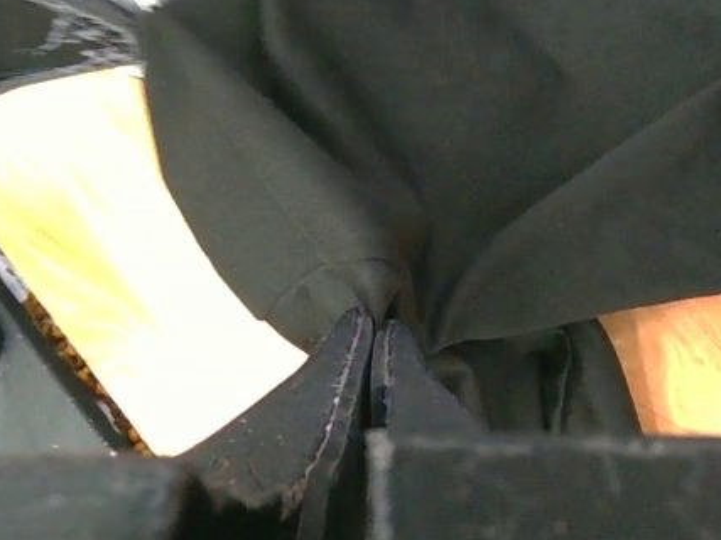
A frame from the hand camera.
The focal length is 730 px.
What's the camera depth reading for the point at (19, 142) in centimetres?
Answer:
34.3
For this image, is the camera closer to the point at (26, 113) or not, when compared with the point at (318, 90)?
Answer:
Nope
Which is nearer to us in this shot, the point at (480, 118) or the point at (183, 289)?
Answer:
point at (480, 118)
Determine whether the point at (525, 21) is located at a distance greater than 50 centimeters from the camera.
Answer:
Nope
